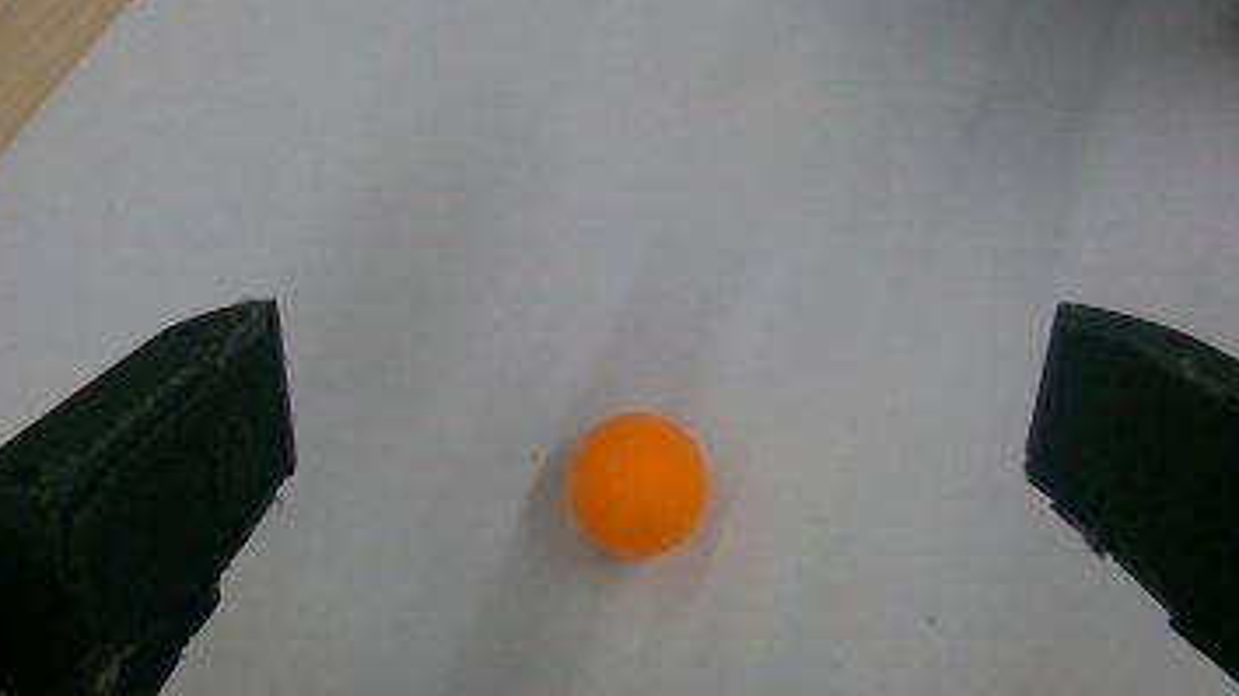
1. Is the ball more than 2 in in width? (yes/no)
No.
